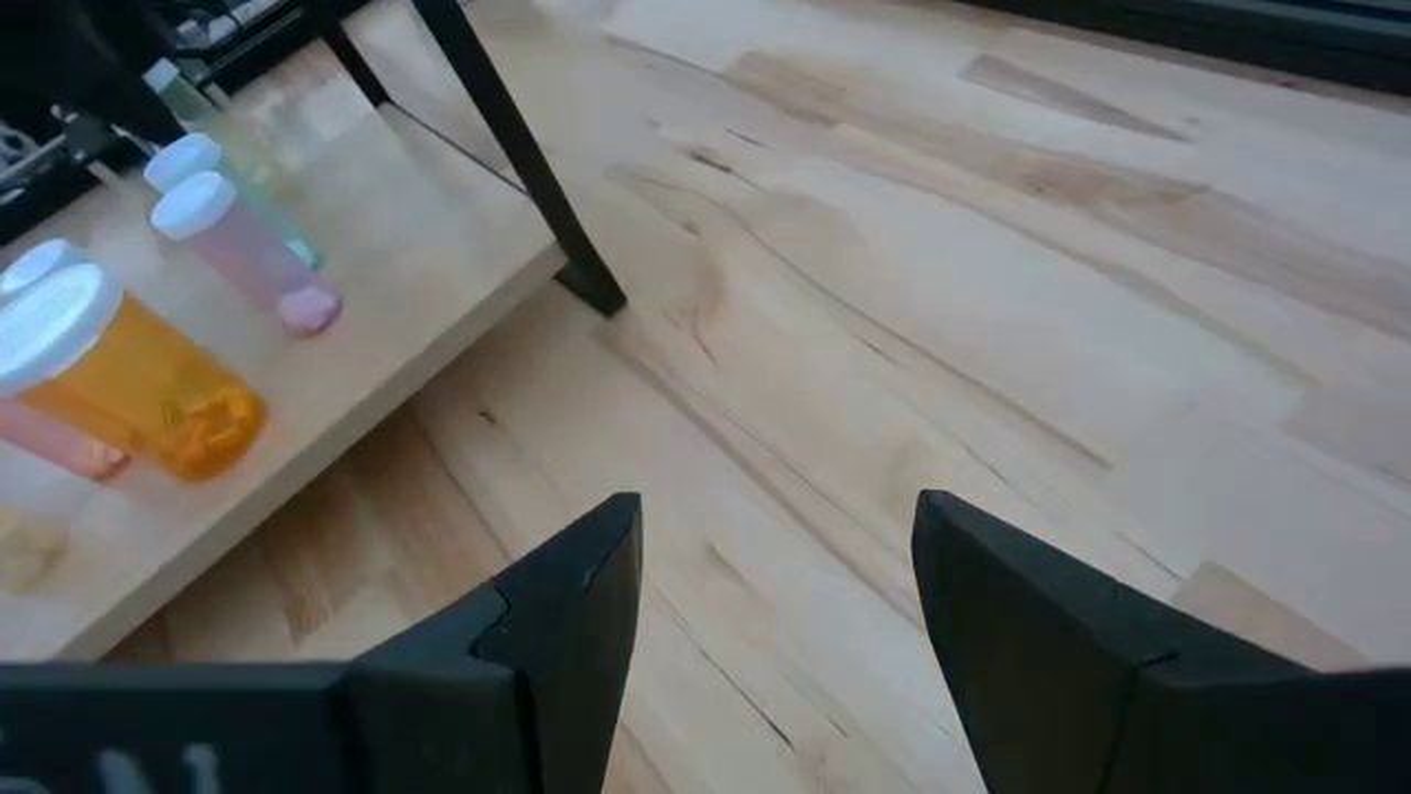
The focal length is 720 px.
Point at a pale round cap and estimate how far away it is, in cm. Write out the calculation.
Pixel: (192, 153)
Edge pixels: (146, 177), (218, 143)
Apparent span = sqrt((218 - 146)^2 + (177 - 143)^2) = 80 px
Real span: about 2.8 cm
Distance = focal length * real span / apparent span = 720 * 2.8 / 80 = 25.2 cm
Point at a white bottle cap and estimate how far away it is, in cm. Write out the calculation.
Pixel: (199, 201)
Edge pixels: (164, 235), (222, 177)
Apparent span = sqrt((222 - 164)^2 + (235 - 177)^2) = 82 px
Real span: about 2.6 cm
Distance = focal length * real span / apparent span = 720 * 2.6 / 82 = 22.8 cm
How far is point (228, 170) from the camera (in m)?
0.27
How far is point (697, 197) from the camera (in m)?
0.32
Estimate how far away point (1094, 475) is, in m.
0.20
